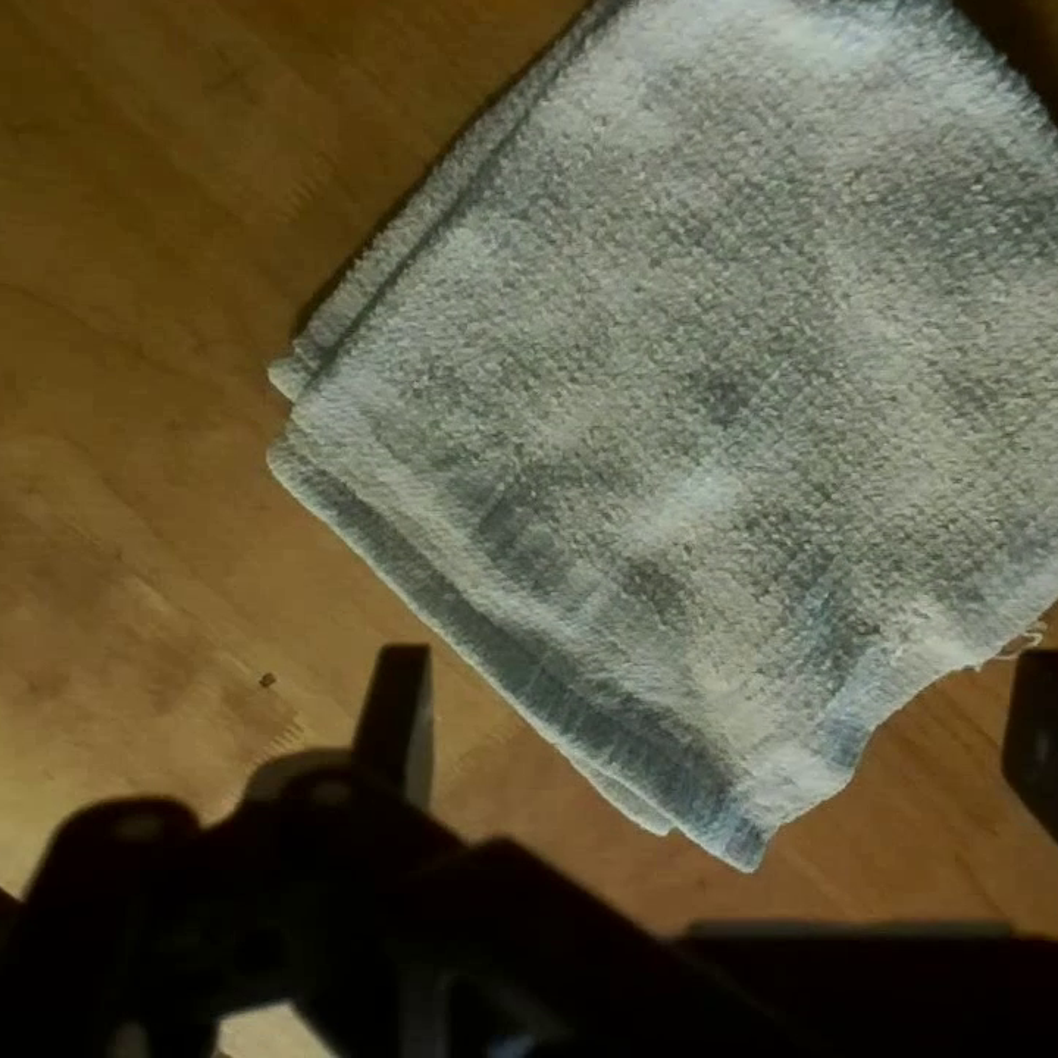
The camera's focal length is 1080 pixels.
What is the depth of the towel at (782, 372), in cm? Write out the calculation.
Actual size ≈ 20.8 cm
Edges: (482, 673), (1043, 112)
Apparent size = √((1043 - 482)² + (673 - 112)²) = 793 px
Distance from the camera = focal length · actual size / apparent size = 1080 · 20.8 / 793 = 28.3 cm
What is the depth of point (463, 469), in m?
0.313
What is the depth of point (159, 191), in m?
0.298
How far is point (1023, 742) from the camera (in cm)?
15.5
